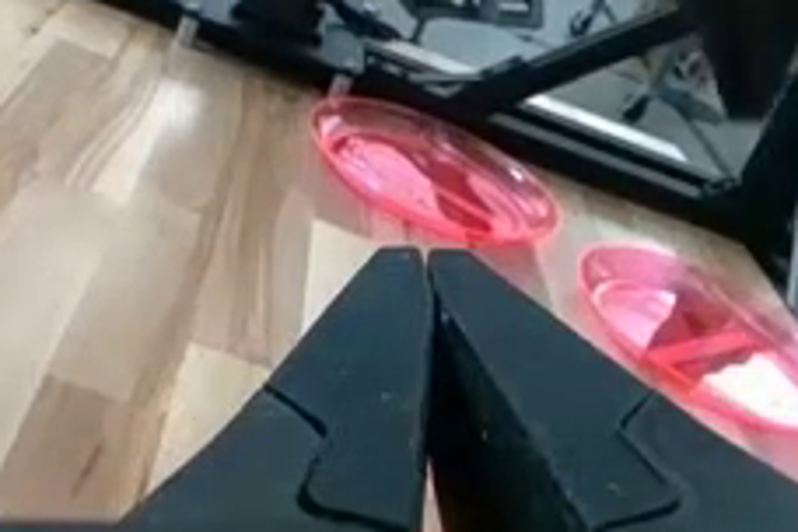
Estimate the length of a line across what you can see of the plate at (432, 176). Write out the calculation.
Real span ≈ 15.6 cm
Edges: (312, 115), (546, 233)
Apparent span = √((546 − 312)² + (233 − 115)²) = 262 px
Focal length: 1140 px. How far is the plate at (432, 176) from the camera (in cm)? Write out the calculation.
Distance = focal length × real span / apparent span = 1140 × 15.6 / 262 = 67.9 cm
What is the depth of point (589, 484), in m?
0.063
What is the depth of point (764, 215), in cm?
79.9
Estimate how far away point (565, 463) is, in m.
0.065
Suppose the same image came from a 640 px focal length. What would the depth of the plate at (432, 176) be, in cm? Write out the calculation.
Distance = focal length × real span / apparent span = 640 × 15.6 / 262 = 38.1 cm
